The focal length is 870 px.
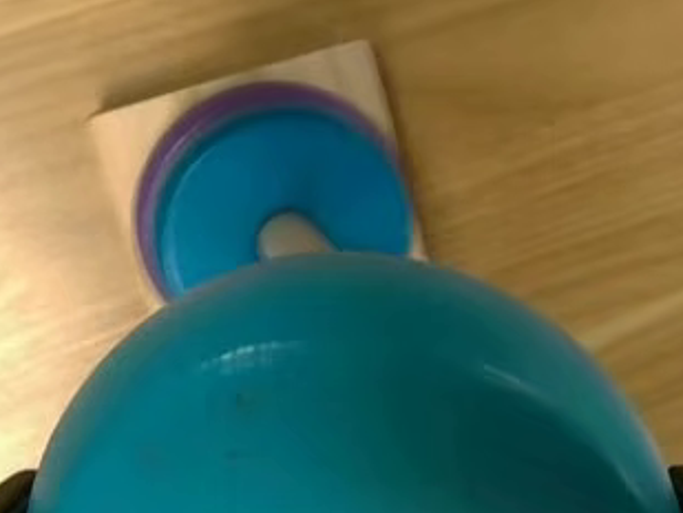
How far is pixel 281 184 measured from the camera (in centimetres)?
21.7

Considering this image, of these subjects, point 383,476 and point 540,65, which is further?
point 540,65

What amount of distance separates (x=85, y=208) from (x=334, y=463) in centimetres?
21.2

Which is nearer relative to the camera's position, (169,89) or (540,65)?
(169,89)

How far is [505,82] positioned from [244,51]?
85mm

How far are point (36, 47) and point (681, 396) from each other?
0.255m

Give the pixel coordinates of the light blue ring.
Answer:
(365, 346)

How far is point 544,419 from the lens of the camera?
0.236ft

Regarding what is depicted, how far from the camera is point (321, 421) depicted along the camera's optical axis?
0.231 ft

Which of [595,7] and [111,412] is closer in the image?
[111,412]

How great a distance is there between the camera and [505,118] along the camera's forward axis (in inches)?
11.19

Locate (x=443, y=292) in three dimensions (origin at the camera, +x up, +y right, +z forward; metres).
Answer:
(-0.003, 0.009, 0.077)

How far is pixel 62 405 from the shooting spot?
0.914ft

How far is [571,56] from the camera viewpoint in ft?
0.929

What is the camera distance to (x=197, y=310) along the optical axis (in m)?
0.076

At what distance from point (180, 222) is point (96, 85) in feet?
0.233

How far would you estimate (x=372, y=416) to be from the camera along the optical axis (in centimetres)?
7.1

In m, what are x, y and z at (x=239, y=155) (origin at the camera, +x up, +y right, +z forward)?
(0.025, -0.025, 0.213)
